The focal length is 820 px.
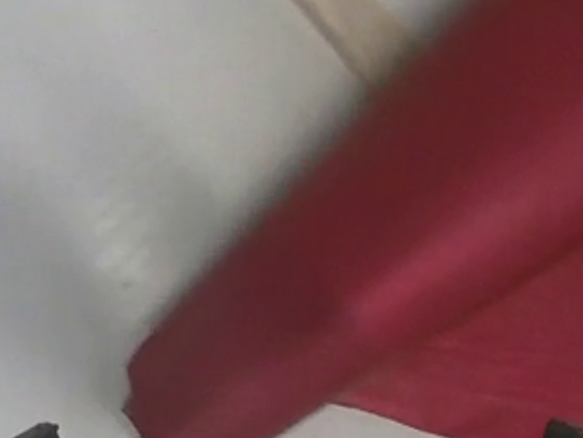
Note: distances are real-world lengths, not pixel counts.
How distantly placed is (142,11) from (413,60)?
0.288ft

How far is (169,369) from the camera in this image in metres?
0.236

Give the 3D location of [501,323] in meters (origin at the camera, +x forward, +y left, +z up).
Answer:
(0.276, -0.072, -0.036)

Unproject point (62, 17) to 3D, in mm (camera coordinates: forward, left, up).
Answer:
(244, 65, 56)

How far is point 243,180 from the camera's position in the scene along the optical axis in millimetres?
260

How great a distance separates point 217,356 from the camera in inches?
8.89

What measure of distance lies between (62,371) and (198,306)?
0.045 meters

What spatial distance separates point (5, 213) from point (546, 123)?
0.150m

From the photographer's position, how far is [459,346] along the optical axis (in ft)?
0.896

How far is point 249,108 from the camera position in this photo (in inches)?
10.26

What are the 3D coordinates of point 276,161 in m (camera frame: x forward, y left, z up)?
(0.263, 0.005, 0.017)

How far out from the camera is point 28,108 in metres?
0.241

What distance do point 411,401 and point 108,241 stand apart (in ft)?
0.367

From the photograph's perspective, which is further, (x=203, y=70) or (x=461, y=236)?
(x=203, y=70)

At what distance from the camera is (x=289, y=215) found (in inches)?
9.71

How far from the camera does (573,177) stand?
0.695 feet

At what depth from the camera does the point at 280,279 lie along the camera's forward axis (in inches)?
9.03

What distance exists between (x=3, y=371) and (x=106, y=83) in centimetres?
8.9

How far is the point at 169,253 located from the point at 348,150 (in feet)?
0.204

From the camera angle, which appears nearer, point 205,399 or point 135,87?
point 205,399
